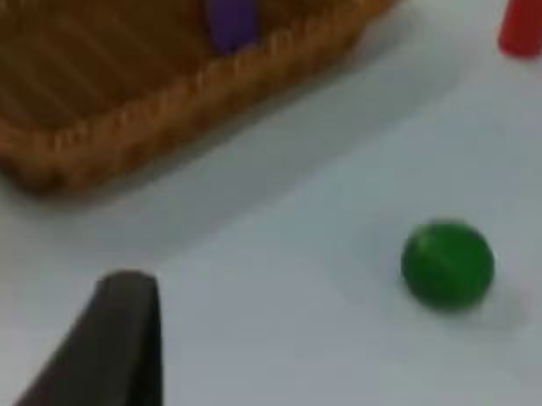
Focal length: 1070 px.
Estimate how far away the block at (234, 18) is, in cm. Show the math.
Real size ≈ 3.5 cm
Opposite edges: (205, 21), (260, 17)
Size in pixels = √((260 − 205)² + (21 − 17)²) = 55 px
Distance from the camera = focal length × real size ÷ size in pixels = 1070 × 3.5 ÷ 55 = 68.1 cm
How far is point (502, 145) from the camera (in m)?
0.63
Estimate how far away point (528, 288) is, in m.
0.55
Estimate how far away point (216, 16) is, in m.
0.67
